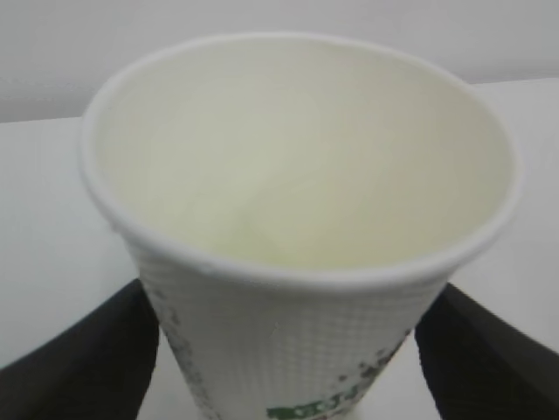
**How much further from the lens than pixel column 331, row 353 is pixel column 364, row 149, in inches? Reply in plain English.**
Just about 1.9 in.

